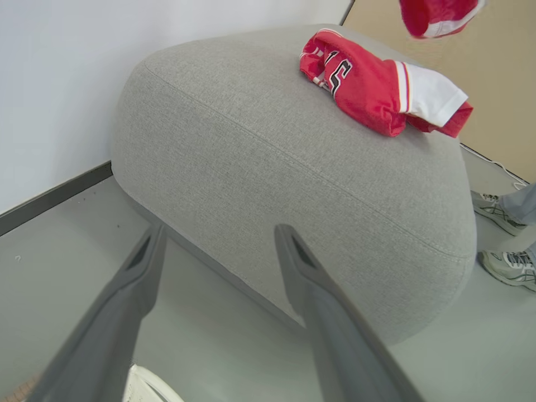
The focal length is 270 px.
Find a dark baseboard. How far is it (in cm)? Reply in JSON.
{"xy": [7, 222], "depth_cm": 49.7}
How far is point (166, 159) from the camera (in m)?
0.388
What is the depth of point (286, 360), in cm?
49.8
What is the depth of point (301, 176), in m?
0.322
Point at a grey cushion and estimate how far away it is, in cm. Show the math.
Location: (243, 157)
Opposite edges: (166, 49), (467, 276)
Size in pixels = sqrt((467 - 166)^2 + (276 - 49)^2) = 377 px
Physical size: about 49.3 cm
Depth = focal length * physical size / size in pixels = 270 * 49.3 / 377 = 35.3 cm
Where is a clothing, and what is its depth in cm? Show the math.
Location: (389, 92)
Opposite edges: (299, 59), (463, 124)
Size in pixels = sqrt((463 - 299)^2 + (124 - 59)^2) = 176 px
Physical size: about 24.1 cm
Depth = focal length * physical size / size in pixels = 270 * 24.1 / 176 = 37.0 cm
